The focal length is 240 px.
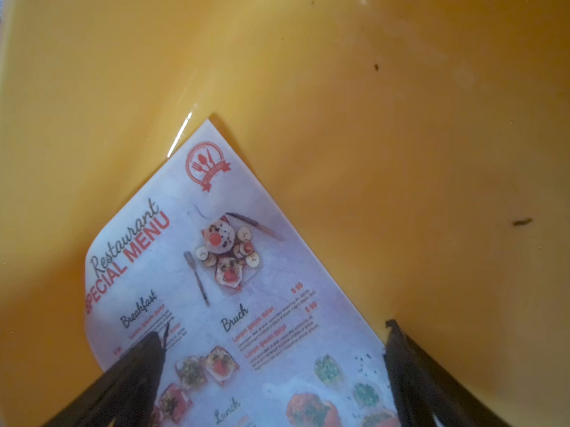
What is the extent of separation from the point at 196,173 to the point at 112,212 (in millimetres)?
58

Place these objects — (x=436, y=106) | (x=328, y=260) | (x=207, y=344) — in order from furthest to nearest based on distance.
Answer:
(x=207, y=344) > (x=328, y=260) > (x=436, y=106)

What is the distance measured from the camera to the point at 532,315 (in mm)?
82

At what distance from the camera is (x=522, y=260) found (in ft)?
0.27

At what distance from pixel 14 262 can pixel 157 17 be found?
0.13m

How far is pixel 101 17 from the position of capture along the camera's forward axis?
76 millimetres

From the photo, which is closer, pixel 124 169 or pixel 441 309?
pixel 441 309

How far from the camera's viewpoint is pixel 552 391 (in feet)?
0.27

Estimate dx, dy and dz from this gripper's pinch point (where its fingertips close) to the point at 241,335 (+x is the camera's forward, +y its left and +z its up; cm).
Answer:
(3.0, 1.8, -1.0)

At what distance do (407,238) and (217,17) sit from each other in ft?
0.36

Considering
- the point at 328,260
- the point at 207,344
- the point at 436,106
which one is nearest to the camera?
the point at 436,106

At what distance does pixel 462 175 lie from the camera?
8.3 centimetres

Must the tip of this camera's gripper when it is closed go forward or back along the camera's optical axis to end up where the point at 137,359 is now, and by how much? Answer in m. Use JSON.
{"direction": "back", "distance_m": 0.018}

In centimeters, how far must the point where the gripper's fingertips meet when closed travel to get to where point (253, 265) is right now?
3.6

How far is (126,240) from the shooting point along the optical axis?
133 mm

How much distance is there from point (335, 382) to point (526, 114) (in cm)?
11.5

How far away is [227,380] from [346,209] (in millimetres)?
106

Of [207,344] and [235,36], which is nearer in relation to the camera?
[235,36]

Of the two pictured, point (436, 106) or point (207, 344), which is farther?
point (207, 344)

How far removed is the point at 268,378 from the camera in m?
0.12

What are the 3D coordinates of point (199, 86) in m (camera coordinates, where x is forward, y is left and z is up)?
(0.111, 0.041, 0.056)

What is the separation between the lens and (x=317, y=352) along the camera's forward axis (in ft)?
0.37

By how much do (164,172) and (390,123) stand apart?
0.11m

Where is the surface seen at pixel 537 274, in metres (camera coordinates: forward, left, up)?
(0.080, -0.078, -0.018)

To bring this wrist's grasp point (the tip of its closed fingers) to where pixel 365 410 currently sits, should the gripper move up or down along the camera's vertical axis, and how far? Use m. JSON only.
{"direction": "down", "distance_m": 0.030}

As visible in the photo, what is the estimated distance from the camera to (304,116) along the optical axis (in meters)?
0.10

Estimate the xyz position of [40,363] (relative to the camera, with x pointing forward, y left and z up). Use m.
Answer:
(0.123, 0.132, -0.075)
